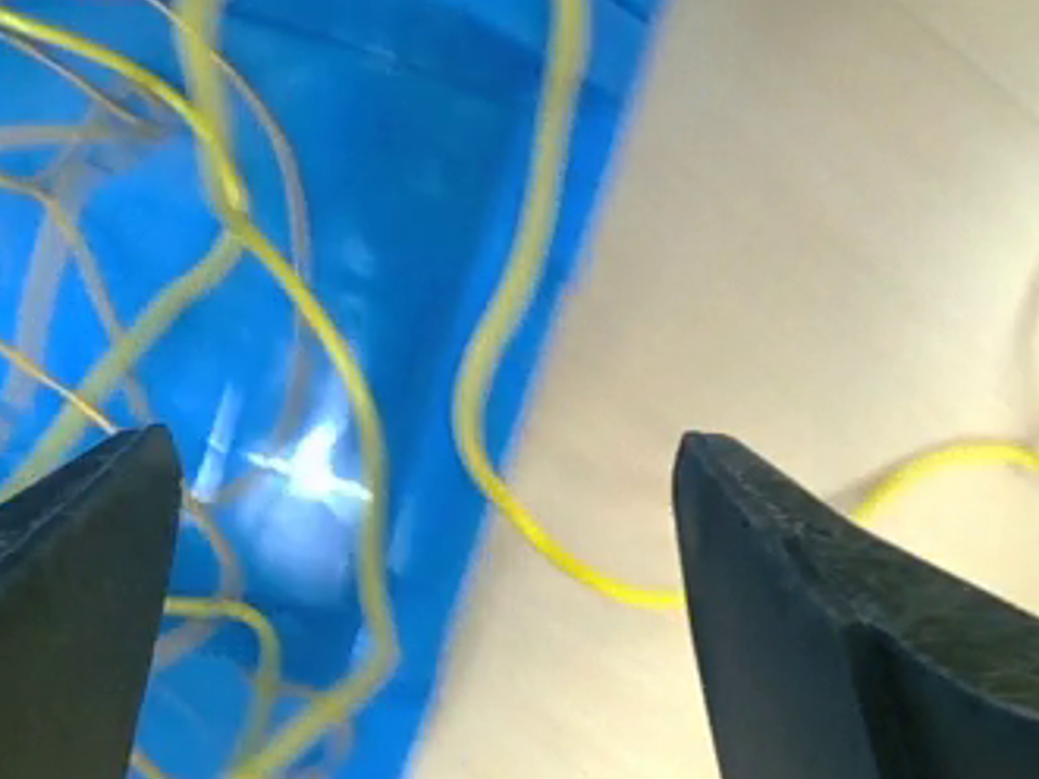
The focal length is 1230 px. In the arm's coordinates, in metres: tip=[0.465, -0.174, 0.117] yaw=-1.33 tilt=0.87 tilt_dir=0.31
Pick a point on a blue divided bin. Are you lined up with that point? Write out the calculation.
Blue divided bin: pixel (431, 120)
Where the gripper would land if lowered vertically: (460, 412)
Offset right in the image ≈ -0.010 m
Offset up in the image ≈ 0.052 m
Image right, in the arm's axes = (cos(yaw), sin(yaw)) = (cos(-1.33), sin(-1.33)) = (0.238, -0.971)
Image up, in the arm's axes = (-sin(yaw), cos(yaw)) = (0.971, 0.238)
Move = offset right × image right + offset up × image up = -0.010 × (0.238, -0.971) + 0.052 × (0.971, 0.238) = (0.048, 0.022) m
New position = tip + move = (0.465, -0.174) + (0.048, 0.022) = (0.513, -0.152) m
Distance to move = √(0.048² + 0.022²) = 0.053 m
Lined up (within 0.02 m)? 0.053 ≥ 0.02, so no
